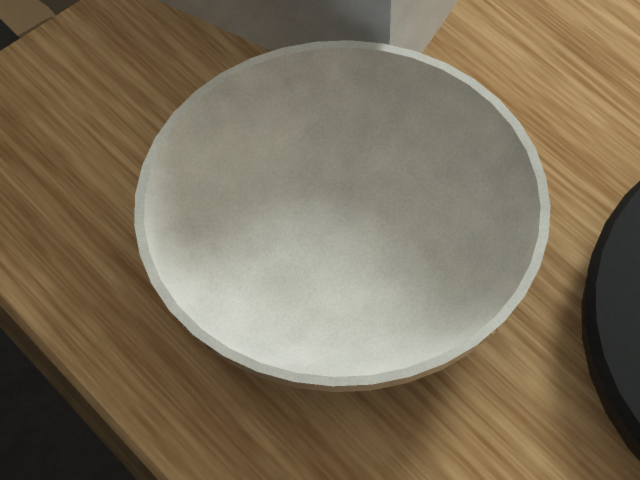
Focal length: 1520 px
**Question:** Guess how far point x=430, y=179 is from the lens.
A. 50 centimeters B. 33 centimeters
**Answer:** A.

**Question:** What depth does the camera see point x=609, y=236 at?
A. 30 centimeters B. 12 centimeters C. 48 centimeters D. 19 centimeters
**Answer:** C.

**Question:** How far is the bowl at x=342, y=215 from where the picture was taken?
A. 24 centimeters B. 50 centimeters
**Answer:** B.

